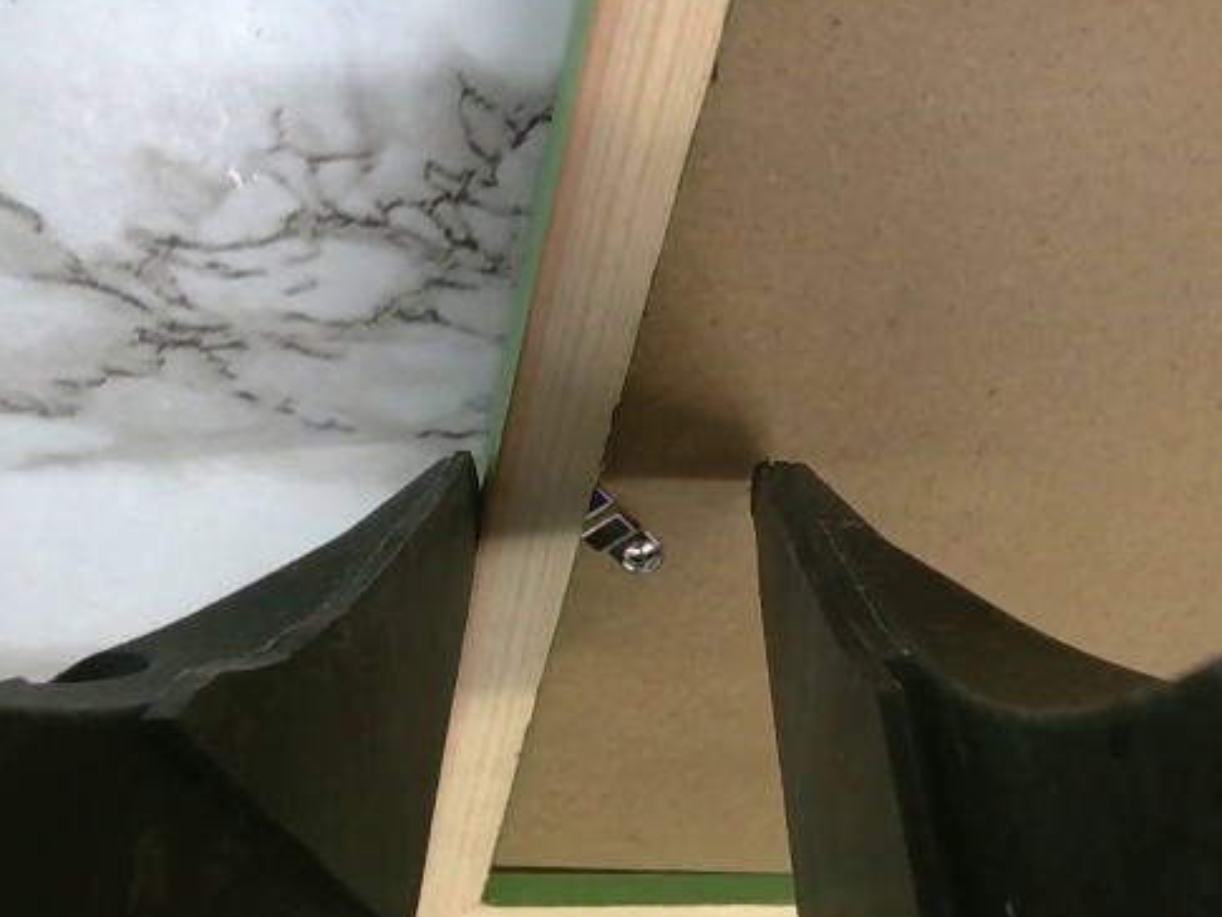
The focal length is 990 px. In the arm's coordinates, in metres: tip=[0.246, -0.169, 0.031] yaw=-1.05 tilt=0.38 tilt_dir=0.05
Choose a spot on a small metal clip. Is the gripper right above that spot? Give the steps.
Small metal clip: pixel (616, 532)
Going straight down, the gripper lands at: (618, 449)
Offset right in the picture ≈ -0.001 m
Offset up in the picture ≈ -0.016 m
Picture right, in the arm's axes = (cos(yaw), sin(yaw)) = (cos(-1.05), sin(-1.05)) = (0.498, -0.867)
Picture up, in the arm's axes = (-sin(yaw), cos(yaw)) = (0.867, 0.498)
Move = offset right · picture right + offset up · picture up = -0.001 · (0.498, -0.867) + (-0.016) · (0.867, 0.498) = (-0.014, -0.007) m
New position = tip + move = (0.246, -0.169) + (-0.014, -0.007) = (0.232, -0.176) m
Distance to move = √((-0.014)² + (-0.007)²) = 0.016 m
Lined up (within 0.02 m)? 0.016 < 0.02, so yes
